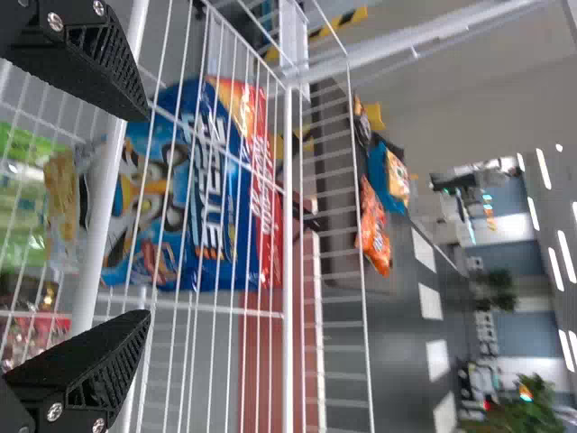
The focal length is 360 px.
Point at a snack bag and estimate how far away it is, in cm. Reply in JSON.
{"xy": [375, 241], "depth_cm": 121.8}
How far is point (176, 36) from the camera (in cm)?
171.8
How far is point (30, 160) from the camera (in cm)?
66.3
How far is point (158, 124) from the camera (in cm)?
43.1
